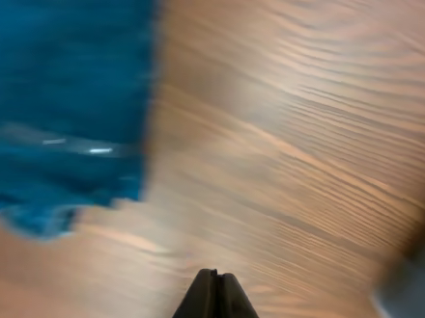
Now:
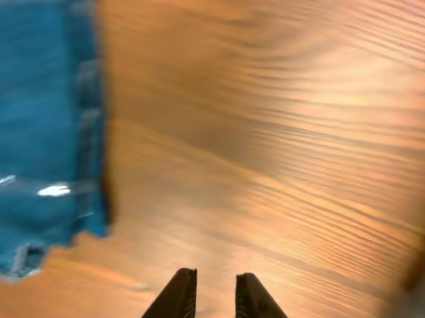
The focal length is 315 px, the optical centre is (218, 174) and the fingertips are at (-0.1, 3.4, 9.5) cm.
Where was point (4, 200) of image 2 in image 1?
[47, 159]
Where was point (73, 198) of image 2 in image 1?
[118, 161]
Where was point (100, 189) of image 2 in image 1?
[144, 153]
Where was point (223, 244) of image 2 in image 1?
[246, 210]
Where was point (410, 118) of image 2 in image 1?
out of view
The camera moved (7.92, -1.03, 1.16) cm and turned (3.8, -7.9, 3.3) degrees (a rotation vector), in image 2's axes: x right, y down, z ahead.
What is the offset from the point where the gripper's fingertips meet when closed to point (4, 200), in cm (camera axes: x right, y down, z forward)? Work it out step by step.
In image 1: (47, 159)
Lens distortion: small
Without the rotation = (47, 159) rotated by (-3.8, 7.9, -3.3) degrees = (100, 188)
Disparity in x = 100 - 4 = 96 px
Pixels from centre = 100 - 218 = -118 px
Depth = (focal length * move right - pixels from centre * move ahead) / disparity = (315 * 7.92 - (-118) * 1.16) / 96 = (2494.8 - (-136.88)) / 96 = 2631.68 / 96 = 27.4 cm
Right of the camera: about -18.8 cm
Down from the camera: about 2.3 cm
Offset = (right, down, depth) - fingertips = (-18.8, 2.3, 27.4) - (-0.1, 3.4, 9.5) = (-18.7, -1.1, 17.9) cm
Between the fingers? no
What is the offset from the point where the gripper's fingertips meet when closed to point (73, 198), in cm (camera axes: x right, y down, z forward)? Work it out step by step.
In image 1: (118, 161)
Lens distortion: small
Without the rotation = (118, 161) rotated by (-3.8, 7.9, -3.3) degrees = (164, 186)
Disparity in x = 164 - 73 = 91 px
Pixels from centre = 164 - 218 = -54 px
Depth = (focal length * move right - pixels from centre * move ahead) / disparity = (315 * 7.92 - (-54) * 1.16) / 91 = (2494.8 - (-62.64)) / 91 = 2557.44 / 91 = 28.1 cm
Right of the camera = (x - centre x) * depth / focal length = (73 - 218) * 28.1 / 315 = -12.9 cm
Down from the camera = (y - centre y) * depth / focal length = (198 - 174) * 28.1 / 315 = 2.1 cm
Offset = (right, down, depth) - fingertips = (-12.9, 2.1, 28.1) - (-0.1, 3.4, 9.5) = (-12.8, -1.3, 18.6) cm
Between the fingers? no
